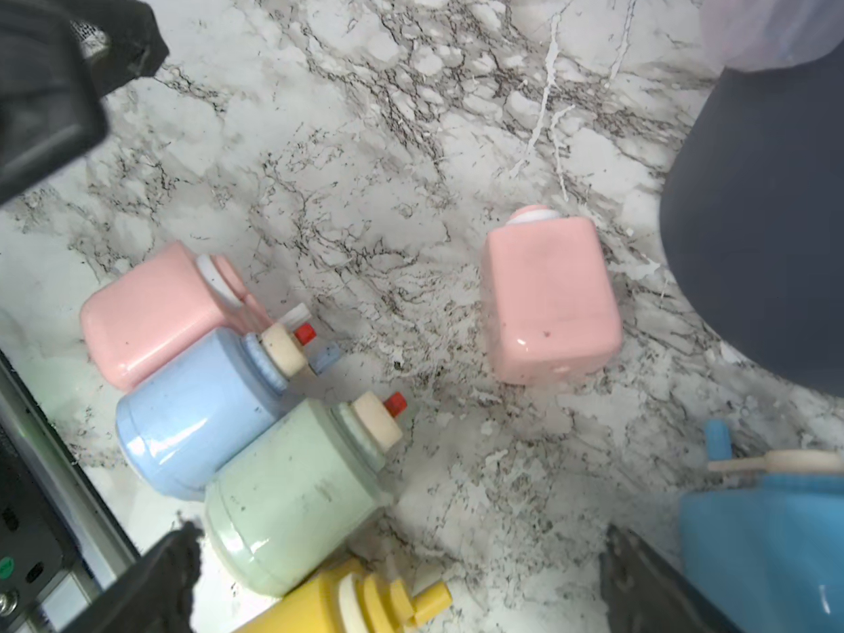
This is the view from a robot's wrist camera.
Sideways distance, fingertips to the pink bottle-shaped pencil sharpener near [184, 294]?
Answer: Left 10.9 centimeters
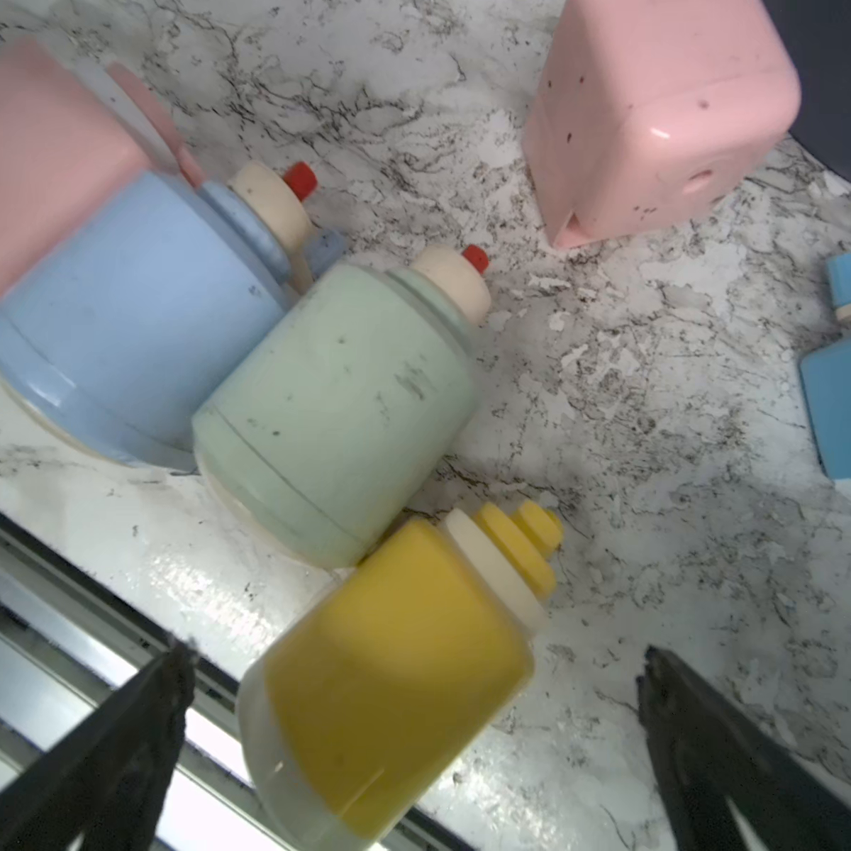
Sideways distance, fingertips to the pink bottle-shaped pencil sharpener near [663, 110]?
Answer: Right 6.9 centimeters
